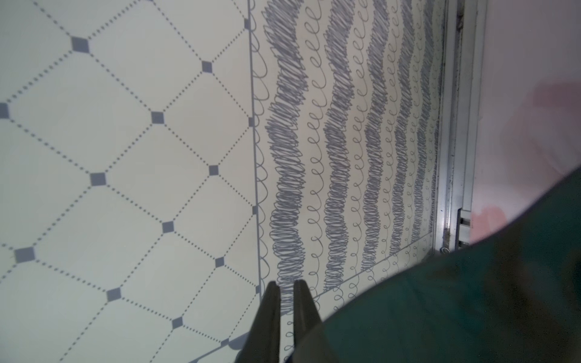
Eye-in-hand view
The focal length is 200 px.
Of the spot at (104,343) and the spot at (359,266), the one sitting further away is the spot at (359,266).
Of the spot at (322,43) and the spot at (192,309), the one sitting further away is the spot at (322,43).
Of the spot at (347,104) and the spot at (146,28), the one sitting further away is the spot at (347,104).
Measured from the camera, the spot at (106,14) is 9.8cm away.
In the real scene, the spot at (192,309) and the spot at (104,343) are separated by 4.3cm, point to point.
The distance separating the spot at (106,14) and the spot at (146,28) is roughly 1.6cm.
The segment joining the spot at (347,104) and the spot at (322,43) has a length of 5.3cm.
